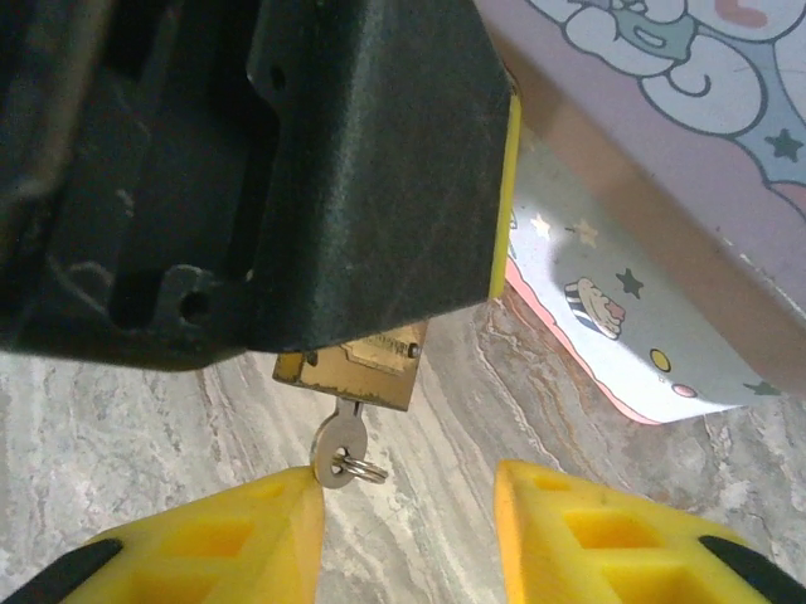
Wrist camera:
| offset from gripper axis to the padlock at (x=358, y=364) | 0.009 m to the left; 0.024 m up |
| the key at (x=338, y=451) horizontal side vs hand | Left |
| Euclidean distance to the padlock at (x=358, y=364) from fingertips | 0.026 m |
